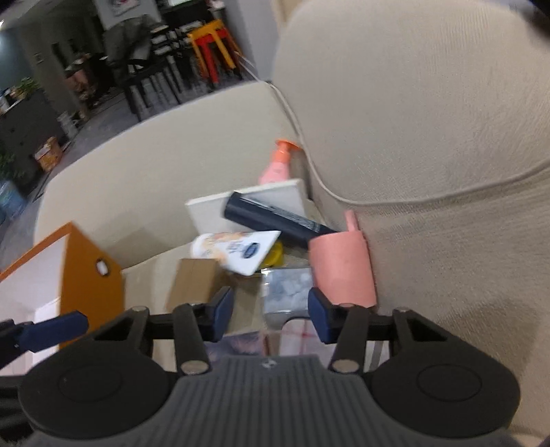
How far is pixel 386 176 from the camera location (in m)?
0.19

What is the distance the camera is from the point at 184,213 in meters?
0.37

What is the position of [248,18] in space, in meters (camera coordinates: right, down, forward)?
(-0.163, -1.329, 1.191)

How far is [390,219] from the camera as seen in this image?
0.19 meters

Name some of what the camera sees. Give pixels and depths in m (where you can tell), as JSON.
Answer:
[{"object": "clear plastic box", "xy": [289, 292]}, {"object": "pink pump bottle", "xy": [278, 162], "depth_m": 0.350}, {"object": "plaid box", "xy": [303, 339], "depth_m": 0.195}, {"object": "big back cushion", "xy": [430, 138], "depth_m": 0.140}, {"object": "pink cup", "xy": [340, 272], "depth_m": 0.216}]

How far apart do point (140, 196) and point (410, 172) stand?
1.241 ft

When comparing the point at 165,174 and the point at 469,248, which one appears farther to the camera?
the point at 165,174

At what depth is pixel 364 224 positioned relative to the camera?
0.23 m

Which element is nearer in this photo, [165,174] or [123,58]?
[165,174]

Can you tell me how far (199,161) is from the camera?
38.1 cm

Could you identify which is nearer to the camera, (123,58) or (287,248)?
(287,248)

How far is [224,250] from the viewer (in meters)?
0.27

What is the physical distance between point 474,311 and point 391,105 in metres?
0.16

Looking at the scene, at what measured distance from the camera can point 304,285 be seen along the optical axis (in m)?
0.22

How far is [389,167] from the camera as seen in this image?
183 millimetres

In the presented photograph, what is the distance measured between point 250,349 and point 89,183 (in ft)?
1.43

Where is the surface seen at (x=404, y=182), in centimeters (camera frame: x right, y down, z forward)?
(9.5, -3.6, 16.9)

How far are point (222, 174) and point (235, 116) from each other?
11.6 centimetres
